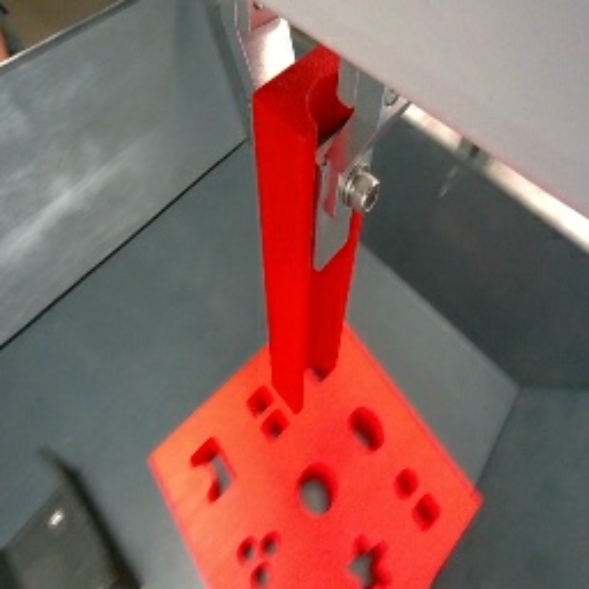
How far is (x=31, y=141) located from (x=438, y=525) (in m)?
0.57

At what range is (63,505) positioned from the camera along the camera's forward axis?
14.48 inches

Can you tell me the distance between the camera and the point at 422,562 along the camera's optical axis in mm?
318

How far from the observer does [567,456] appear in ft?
1.15

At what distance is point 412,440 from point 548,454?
0.456 feet

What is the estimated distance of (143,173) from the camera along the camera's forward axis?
0.52 m

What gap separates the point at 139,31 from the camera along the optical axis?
0.51m

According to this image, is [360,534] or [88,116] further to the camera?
[88,116]

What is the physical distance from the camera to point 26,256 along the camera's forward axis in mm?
451

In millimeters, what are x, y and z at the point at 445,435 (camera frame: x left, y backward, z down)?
(-183, -414, 123)

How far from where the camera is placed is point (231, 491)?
0.34m

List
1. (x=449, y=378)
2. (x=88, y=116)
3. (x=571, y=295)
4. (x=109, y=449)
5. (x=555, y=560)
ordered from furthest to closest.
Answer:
1. (x=88, y=116)
2. (x=449, y=378)
3. (x=109, y=449)
4. (x=571, y=295)
5. (x=555, y=560)

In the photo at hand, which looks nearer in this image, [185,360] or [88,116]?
[185,360]

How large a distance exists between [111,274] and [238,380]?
0.24 m

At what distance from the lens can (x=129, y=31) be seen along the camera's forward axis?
0.51 m

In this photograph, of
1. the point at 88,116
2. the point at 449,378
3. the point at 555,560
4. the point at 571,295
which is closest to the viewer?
the point at 555,560

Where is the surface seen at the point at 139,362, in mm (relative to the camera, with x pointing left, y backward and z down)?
(184, -442, 63)

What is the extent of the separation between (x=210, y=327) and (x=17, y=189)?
27.4 cm

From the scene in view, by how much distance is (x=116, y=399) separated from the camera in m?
0.42

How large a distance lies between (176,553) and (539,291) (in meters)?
0.43

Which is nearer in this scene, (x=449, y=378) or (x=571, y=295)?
(x=571, y=295)

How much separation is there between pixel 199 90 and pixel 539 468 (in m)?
0.58

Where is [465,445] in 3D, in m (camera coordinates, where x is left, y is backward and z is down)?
(-0.205, -0.410, 0.130)
